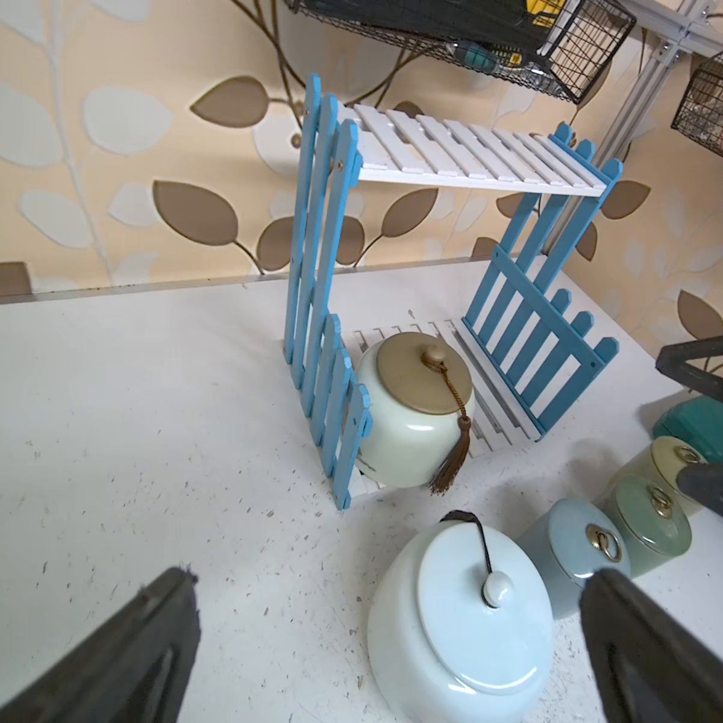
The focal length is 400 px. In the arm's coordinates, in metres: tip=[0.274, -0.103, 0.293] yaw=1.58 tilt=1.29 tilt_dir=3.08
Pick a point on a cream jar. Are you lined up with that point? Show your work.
Cream jar: at (411, 414)
Where the gripper would land, going straight down: below the image
Error right in the image: about 0.061 m
Error up in the image: about 0.195 m
Image right, in the arm's axes = (cos(yaw), sin(yaw)) = (cos(1.58), sin(1.58)) = (-0.009, 1.000)
Image up, in the arm's axes = (-sin(yaw), cos(yaw)) = (-1.000, -0.009)
Move = error right * image right + error up * image up = 0.061 * (-0.009, 1.000) + 0.195 * (-1.000, -0.009) = (-0.196, 0.059) m
New position = tip + move = (0.274, -0.103) + (-0.196, 0.059) = (0.078, -0.044) m
Distance to move = sqrt((-0.196)^2 + 0.059^2) = 0.205 m
Lined up (within 0.02 m)? 0.205 >= 0.02, so no
